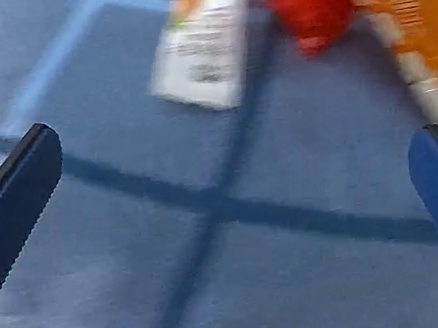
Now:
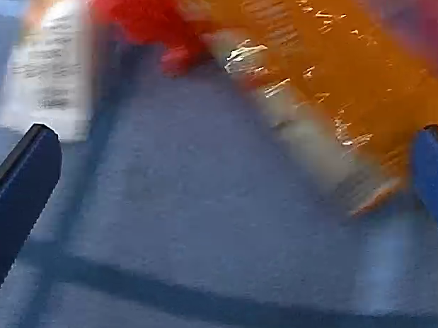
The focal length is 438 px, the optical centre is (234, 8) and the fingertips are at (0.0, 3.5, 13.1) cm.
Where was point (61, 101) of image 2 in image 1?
[213, 76]
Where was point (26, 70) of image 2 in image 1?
[181, 50]
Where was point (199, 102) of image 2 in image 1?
[335, 73]
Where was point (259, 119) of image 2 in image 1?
[395, 78]
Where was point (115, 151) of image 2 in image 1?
[264, 114]
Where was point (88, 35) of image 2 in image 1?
[244, 22]
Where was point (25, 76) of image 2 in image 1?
[180, 55]
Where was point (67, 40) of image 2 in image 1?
[225, 26]
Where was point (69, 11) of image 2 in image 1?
[227, 3]
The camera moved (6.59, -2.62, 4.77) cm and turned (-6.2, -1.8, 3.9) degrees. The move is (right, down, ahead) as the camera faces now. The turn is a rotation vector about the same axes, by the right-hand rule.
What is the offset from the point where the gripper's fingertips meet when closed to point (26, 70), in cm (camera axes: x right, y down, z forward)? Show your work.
In image 1: (181, 50)
Lens distortion: too large to triangulate
Estimated depth ≈ 16.3 cm
Right of the camera ≈ -8.5 cm
Down from the camera ≈ 2.5 cm
Offset = (right, down, depth) − fingertips = (-8.5, 2.5, 16.3) − (0.0, 3.5, 13.1) = (-8.5, -1.0, 3.2) cm
Between the fingers? no
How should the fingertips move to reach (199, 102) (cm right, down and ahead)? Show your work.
In image 1: (335, 73)
Lens distortion: small
Corrected for the turn = (335, 73) rotated by (6.2, 1.8, -3.9) degrees = (351, 18)
Parallax in x = 351 − 199 = 152 px
Pixels from centre = 351 − 234 = 117 px
Depth = (focal length × move right − pixels from centre × move ahead) / parallax = (438 × 6.59 − 117 × 4.77) / 152 = (2886.42 − 558.09) / 152 = 2328.33 / 152 = 15.3 cm
Right of the camera = (x − centre x) × depth / focal length = (199 − 234) × 15.3 / 438 = -1.2 cm
Down from the camera = (y − centre y) × depth / focal length = (102 − 8) × 15.3 / 438 = 3.3 cm
Offset = (right, down, depth) − fingertips = (-1.2, 3.3, 15.3) − (0.0, 3.5, 13.1) = (-1.2, -0.2, 2.2) cm
Between the fingers? no
